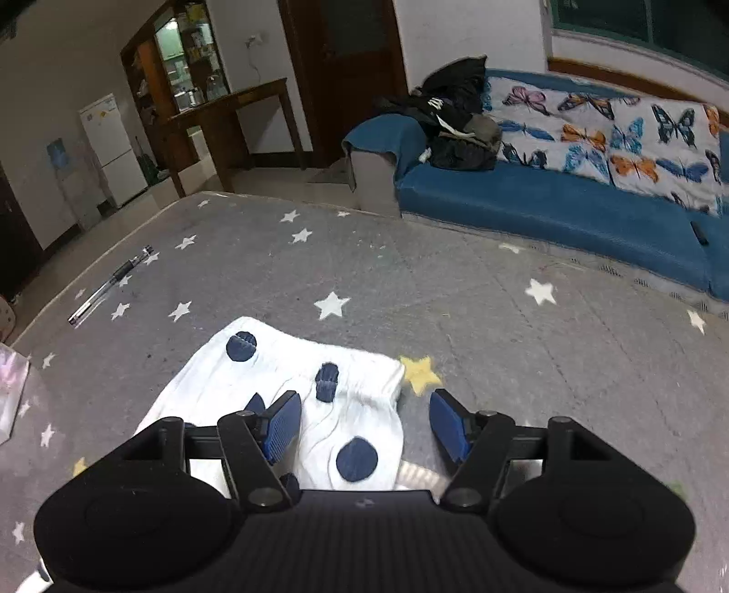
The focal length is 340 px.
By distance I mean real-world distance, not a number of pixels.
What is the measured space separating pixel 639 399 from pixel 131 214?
4.088m

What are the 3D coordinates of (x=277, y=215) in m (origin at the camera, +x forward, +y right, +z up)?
(0.363, -0.096, 0.115)

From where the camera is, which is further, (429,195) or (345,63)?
(345,63)

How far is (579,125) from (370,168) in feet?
2.954

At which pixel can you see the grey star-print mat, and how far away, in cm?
(456, 283), 23.2 cm

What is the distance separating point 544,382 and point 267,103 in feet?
9.112

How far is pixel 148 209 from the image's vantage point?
2.908m

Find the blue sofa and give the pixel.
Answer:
(570, 215)

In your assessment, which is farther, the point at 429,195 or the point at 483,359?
the point at 429,195

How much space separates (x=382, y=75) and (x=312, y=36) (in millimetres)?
624

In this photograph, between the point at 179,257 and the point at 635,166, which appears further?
the point at 635,166

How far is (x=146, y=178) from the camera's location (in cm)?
345.0

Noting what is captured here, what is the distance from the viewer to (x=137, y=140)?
3.227 metres

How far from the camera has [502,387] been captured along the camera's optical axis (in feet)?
0.551

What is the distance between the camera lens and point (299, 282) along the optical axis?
0.864 feet

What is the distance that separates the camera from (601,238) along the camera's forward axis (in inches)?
30.20

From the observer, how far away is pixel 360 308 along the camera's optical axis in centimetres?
23.0

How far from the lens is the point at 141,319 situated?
0.271 meters

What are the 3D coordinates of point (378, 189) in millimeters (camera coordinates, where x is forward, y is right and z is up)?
(1169, 58, 461)

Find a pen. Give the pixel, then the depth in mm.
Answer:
(110, 283), 336 mm
